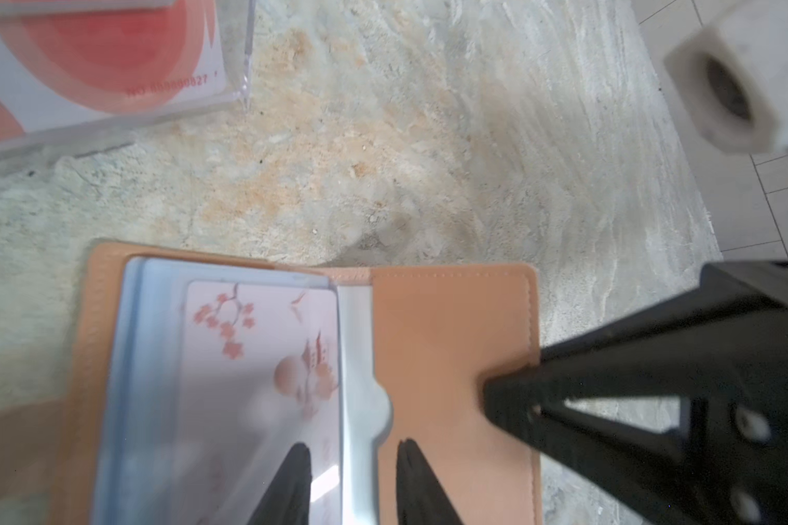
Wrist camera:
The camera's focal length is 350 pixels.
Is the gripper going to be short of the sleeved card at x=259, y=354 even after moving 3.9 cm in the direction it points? No
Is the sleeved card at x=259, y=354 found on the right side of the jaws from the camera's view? No
